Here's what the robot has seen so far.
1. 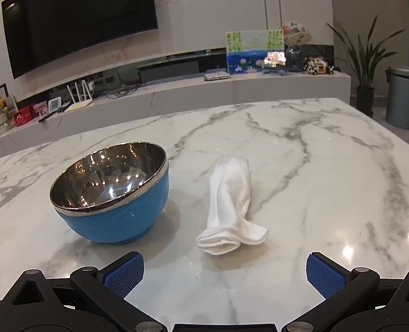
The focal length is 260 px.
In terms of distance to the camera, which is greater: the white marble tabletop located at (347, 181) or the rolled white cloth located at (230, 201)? white marble tabletop
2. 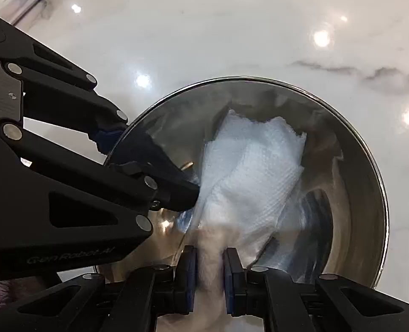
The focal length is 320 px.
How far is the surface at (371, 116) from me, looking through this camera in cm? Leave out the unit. 19.5
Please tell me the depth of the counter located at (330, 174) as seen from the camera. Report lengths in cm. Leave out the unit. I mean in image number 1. 34.1
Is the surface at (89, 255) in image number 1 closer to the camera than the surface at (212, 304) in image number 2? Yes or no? no
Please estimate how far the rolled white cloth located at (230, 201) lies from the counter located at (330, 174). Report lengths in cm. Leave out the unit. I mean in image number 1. 17.9
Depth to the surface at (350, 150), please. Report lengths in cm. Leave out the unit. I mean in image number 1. 39.1
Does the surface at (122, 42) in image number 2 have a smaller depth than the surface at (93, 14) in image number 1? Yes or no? yes
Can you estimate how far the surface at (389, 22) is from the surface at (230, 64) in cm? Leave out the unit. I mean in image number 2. 14.2
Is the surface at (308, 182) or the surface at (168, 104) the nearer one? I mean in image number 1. surface at (308, 182)
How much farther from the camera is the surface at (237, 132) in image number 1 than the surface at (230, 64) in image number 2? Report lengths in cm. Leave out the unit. 28.6
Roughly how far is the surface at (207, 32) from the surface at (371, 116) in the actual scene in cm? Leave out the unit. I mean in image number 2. 14.2
